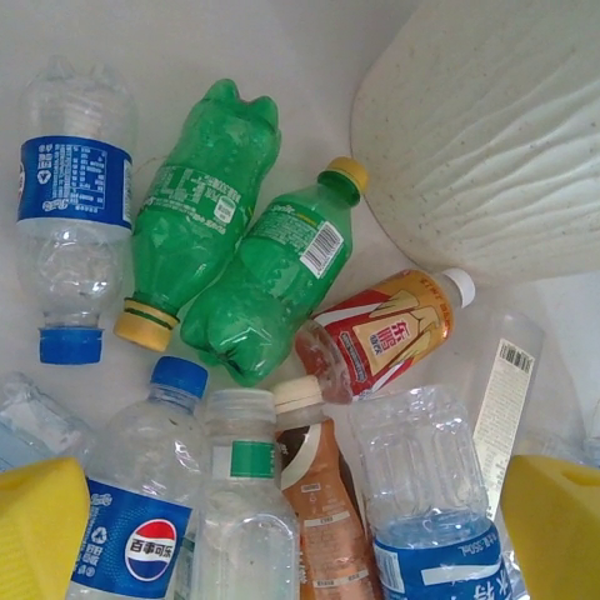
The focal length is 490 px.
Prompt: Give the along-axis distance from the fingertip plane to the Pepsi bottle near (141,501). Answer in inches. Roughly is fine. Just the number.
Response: 4

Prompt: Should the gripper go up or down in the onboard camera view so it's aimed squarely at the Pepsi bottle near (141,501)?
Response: down

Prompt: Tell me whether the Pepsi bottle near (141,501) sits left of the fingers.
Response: yes

